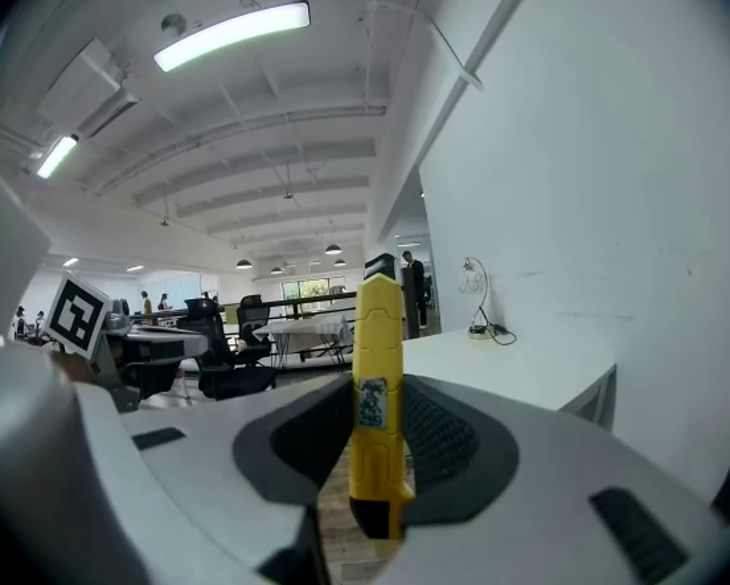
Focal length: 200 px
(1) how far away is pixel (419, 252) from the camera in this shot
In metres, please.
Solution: Around 5.710 m.
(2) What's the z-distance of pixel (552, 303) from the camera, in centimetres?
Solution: 58.8 cm.
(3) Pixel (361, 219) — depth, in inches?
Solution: It's about 231.2 in away.
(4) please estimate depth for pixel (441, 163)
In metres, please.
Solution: Roughly 1.246 m.
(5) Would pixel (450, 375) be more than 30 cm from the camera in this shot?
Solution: yes
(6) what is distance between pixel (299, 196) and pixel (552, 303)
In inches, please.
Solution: 224.6 in or so.
